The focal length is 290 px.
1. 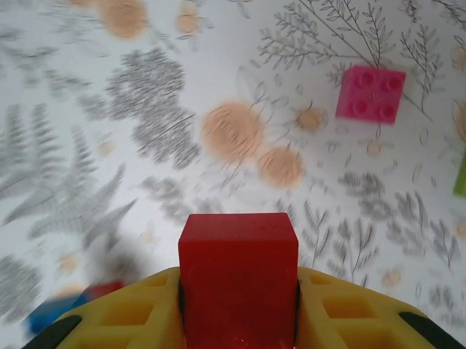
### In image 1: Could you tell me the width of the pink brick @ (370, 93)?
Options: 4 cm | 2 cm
4 cm

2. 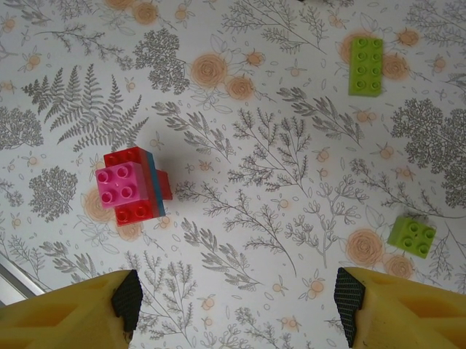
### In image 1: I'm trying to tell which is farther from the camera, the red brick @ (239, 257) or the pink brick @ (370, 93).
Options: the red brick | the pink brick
the pink brick

